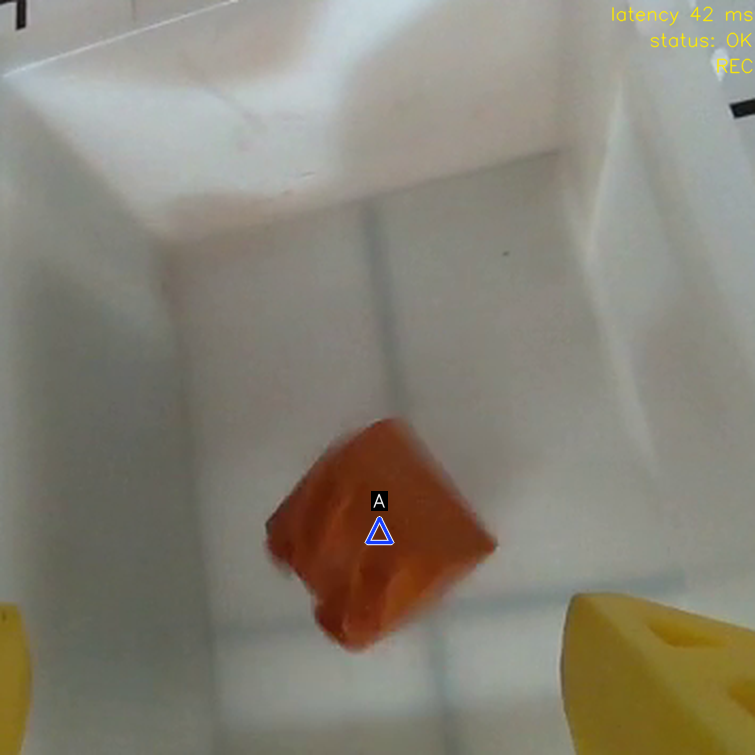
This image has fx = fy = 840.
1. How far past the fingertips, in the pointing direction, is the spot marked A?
6 centimetres.
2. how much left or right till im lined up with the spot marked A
Right 2 centimetres.
